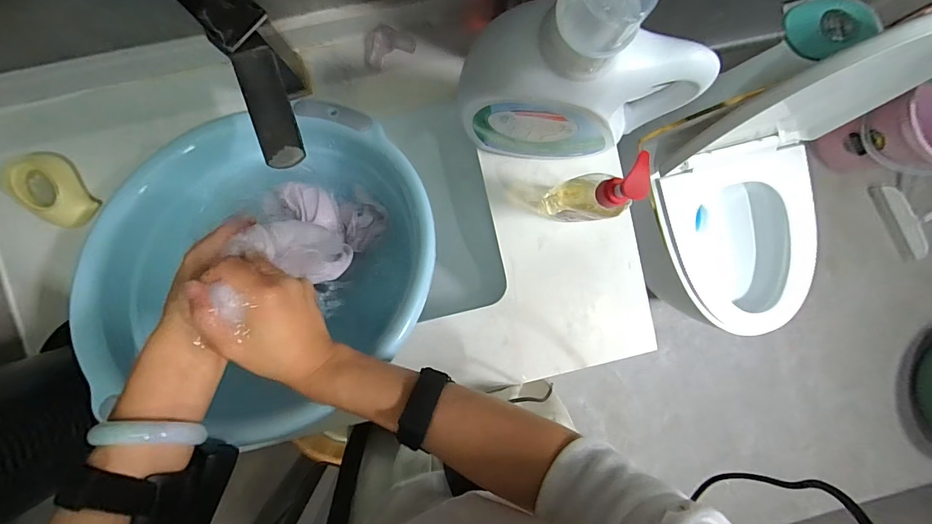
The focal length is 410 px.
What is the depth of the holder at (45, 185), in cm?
49.5
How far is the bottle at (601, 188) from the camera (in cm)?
42.9
